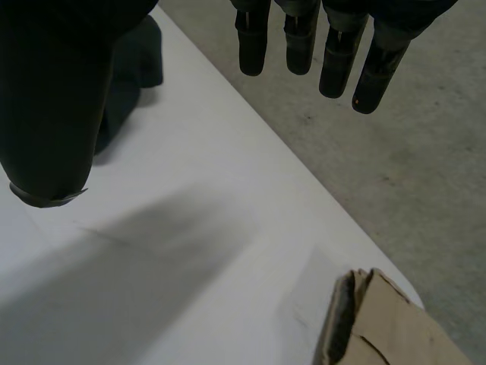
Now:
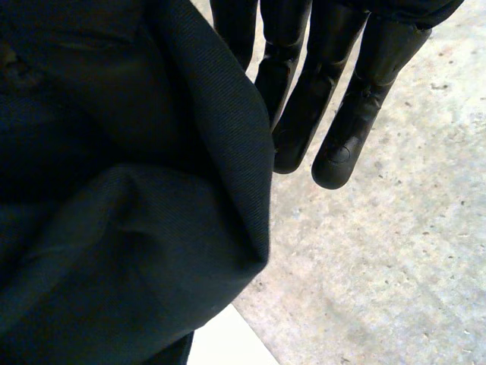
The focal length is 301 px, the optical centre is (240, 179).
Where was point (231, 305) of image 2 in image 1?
[281, 140]
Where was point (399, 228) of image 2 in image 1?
[459, 46]
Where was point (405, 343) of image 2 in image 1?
[446, 159]
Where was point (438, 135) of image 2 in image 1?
out of view
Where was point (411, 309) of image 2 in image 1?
[458, 128]
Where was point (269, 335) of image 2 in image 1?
[315, 164]
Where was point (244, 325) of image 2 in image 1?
[292, 155]
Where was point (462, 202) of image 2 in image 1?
out of view
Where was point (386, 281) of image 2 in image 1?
[436, 103]
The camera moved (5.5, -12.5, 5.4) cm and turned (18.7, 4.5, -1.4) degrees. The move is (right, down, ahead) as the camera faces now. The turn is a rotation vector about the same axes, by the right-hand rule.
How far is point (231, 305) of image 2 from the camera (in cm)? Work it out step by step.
Same point in image 1: (281, 140)
Lens distortion: small
Without the rotation = (281, 140) rotated by (-18.7, -4.5, 1.4) degrees = (257, 240)
Shift in y = 240 - 305 = -65 px
Pixels from centre = 240 - 179 = 61 px
Depth = (focal length × move down - pixels from centre × move ahead) / shift = (301 × (-12.5) - 61 × 5.4) / (-65) = (-3762.5 - 329.4) / (-65) = -4091.9 / (-65) = 63.0 cm
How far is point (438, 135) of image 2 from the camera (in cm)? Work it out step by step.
Same point in image 1: out of view, so can't triangulate
Estimated depth ≈ 51.1 cm
